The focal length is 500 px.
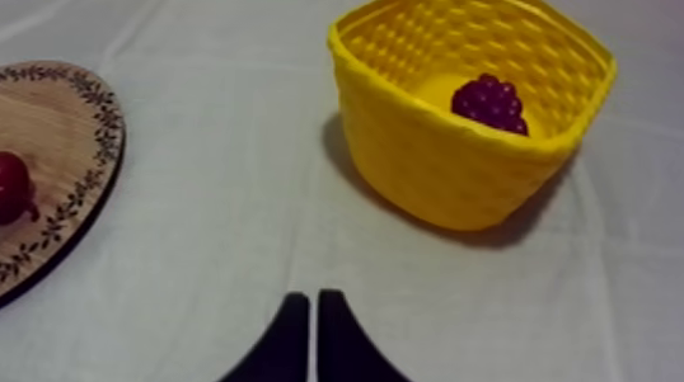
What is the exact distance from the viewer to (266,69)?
0.455 metres

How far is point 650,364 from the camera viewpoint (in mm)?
277

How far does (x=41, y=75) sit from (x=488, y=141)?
0.418m

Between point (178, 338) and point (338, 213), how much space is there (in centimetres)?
13.9

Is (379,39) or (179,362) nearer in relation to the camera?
(179,362)

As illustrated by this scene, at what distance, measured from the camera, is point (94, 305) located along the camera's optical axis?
0.901 ft

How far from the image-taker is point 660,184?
15.83 inches

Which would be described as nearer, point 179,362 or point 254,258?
point 179,362

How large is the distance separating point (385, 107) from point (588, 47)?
0.214 meters

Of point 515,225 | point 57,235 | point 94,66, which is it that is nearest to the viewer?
point 57,235

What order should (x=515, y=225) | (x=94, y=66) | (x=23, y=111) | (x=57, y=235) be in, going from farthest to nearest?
(x=94, y=66) > (x=23, y=111) > (x=515, y=225) > (x=57, y=235)

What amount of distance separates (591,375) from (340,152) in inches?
9.70

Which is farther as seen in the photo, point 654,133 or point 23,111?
point 654,133

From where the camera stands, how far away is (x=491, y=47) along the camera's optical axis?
437 millimetres

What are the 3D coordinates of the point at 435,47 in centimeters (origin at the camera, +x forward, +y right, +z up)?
(44.0, 8.7, 13.3)

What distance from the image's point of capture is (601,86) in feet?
1.039

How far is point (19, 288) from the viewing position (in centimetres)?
27.3

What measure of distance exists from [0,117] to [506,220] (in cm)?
45.6

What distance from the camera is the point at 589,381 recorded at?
269 mm

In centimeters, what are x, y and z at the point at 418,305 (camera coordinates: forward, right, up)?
(30.0, 4.8, -7.1)

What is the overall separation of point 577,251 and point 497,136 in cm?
14.7

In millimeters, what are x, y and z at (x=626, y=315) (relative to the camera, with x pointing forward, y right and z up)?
(304, 204, -88)

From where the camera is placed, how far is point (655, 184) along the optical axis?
1.316ft
